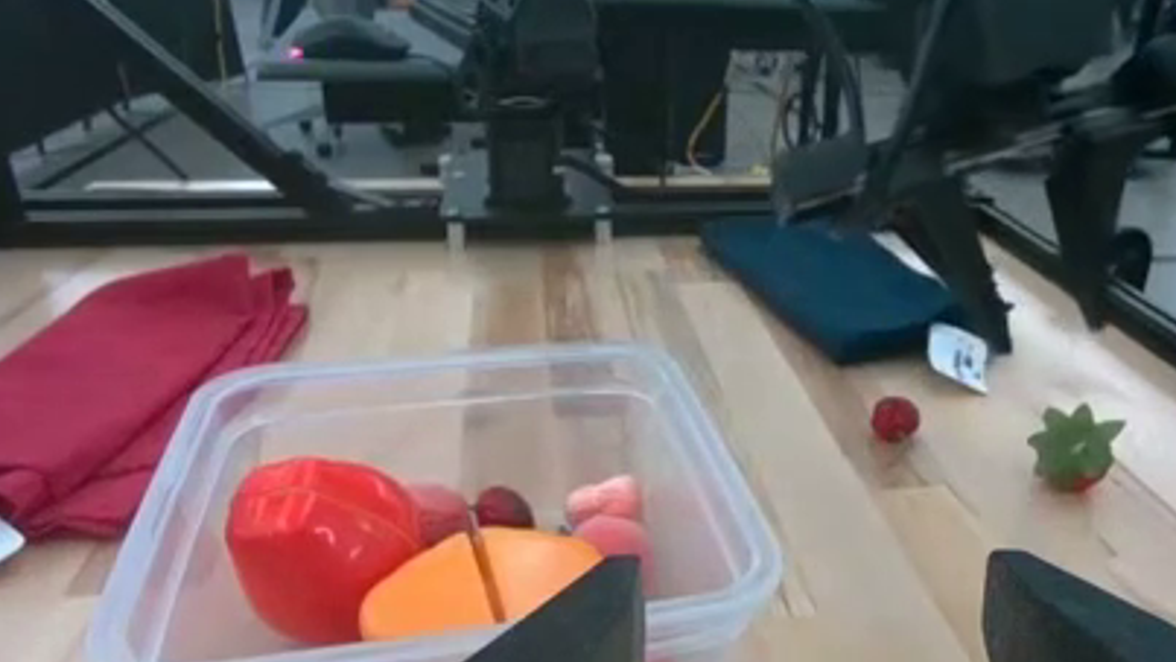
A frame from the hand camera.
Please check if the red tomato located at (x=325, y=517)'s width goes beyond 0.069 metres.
Nope
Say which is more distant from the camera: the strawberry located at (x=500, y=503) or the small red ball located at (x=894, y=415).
The small red ball
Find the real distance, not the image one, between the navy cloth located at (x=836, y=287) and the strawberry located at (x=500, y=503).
Approx. 0.305 metres
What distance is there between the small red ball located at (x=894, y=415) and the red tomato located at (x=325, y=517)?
Approx. 0.264 metres
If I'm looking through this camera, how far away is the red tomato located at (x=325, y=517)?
Approx. 0.290 metres
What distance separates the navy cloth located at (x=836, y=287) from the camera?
Approx. 0.595 metres
